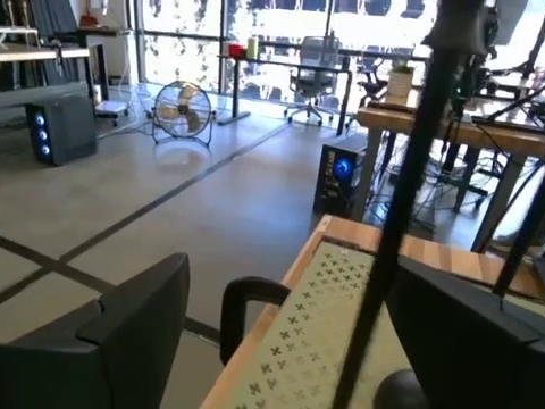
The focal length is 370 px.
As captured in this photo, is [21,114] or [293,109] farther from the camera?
[293,109]

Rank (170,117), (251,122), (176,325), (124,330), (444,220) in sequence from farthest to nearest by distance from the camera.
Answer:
1. (251,122)
2. (170,117)
3. (444,220)
4. (176,325)
5. (124,330)

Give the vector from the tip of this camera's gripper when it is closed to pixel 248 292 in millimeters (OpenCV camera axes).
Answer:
(-35, 85, 329)

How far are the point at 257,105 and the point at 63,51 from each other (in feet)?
8.02

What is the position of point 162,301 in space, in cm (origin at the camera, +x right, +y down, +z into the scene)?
(-2.5, 2.2, 8.3)

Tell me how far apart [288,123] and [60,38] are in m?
2.60

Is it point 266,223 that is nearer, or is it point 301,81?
point 266,223

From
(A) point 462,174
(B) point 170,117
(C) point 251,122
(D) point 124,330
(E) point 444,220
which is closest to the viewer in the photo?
(D) point 124,330

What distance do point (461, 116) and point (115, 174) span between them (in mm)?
2407

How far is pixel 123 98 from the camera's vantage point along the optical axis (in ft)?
14.83

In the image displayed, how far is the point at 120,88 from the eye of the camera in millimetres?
4770

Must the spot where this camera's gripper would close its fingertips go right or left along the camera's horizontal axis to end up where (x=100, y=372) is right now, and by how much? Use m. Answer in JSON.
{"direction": "left", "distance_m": 0.032}

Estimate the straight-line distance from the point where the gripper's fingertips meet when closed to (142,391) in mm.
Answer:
52

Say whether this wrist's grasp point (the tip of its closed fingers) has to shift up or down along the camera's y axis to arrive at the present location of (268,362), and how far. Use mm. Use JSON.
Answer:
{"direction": "down", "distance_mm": 80}

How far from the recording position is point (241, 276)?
1847 millimetres

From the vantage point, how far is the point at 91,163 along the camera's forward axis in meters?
3.03

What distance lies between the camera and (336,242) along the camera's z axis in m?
0.62

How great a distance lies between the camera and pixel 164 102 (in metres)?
3.62

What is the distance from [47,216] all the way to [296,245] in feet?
5.04

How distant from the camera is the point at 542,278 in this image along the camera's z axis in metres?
0.55

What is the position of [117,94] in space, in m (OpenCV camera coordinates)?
(-1.987, -1.400, 4.606)

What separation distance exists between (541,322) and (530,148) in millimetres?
1748

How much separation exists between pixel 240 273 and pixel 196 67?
373.0 cm

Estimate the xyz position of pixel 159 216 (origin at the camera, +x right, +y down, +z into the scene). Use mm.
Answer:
(-725, 77, 2317)

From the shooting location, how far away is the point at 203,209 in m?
2.45

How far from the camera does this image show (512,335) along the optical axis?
6.2cm

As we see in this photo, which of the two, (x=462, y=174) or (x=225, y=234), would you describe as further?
(x=462, y=174)
